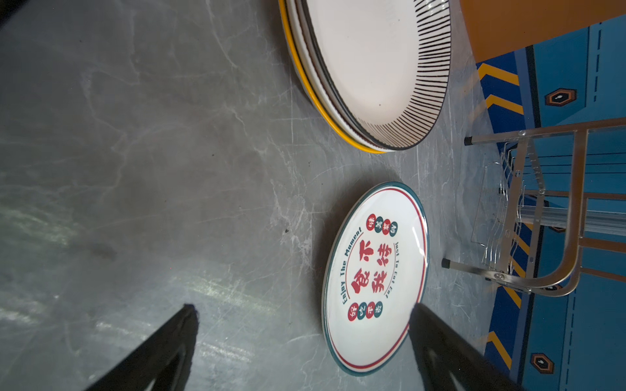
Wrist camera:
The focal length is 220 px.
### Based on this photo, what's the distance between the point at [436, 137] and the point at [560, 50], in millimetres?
299

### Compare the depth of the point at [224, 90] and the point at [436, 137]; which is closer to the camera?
point at [224, 90]

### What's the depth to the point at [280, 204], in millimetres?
183

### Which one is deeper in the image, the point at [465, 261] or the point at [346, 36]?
point at [465, 261]

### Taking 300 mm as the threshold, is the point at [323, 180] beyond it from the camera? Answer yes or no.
no

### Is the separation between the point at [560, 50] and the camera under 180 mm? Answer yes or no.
no

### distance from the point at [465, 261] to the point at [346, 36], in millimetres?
507

